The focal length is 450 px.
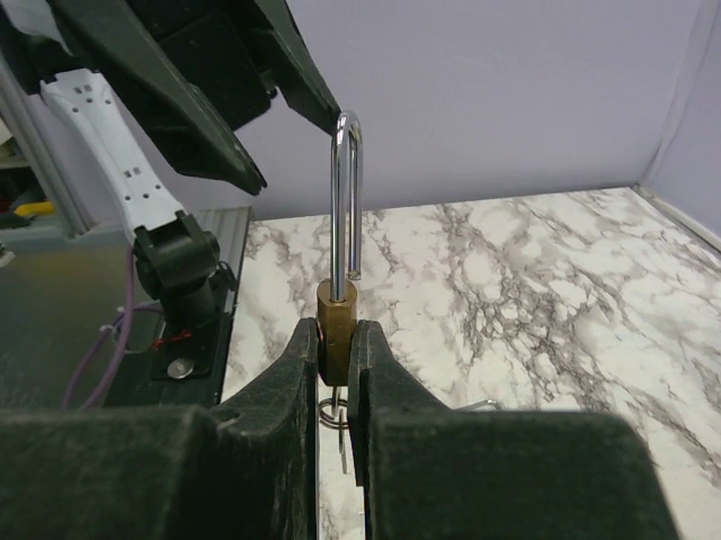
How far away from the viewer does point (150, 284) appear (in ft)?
1.626

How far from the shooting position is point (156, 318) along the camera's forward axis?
589mm

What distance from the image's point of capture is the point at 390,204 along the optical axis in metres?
0.833

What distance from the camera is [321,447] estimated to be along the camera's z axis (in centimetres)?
43.8

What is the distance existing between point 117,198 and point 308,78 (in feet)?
1.279

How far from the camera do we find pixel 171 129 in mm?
197

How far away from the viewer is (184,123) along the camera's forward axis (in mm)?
164

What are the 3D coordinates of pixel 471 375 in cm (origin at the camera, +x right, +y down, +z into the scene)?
(12.3, 11.6, 50.0)

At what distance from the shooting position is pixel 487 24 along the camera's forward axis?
66.0 cm

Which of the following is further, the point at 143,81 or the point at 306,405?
the point at 143,81

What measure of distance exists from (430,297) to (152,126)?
1.510ft

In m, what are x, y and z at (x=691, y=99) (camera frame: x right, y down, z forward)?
(0.545, -0.287, 0.727)

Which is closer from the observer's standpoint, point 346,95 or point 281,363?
point 281,363

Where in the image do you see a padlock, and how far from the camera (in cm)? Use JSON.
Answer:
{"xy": [335, 315], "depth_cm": 12.7}

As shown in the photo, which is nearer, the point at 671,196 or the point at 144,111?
the point at 144,111

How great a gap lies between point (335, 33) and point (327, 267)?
0.346 meters

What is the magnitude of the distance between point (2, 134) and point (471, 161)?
2.117m

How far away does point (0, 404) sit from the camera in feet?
1.600
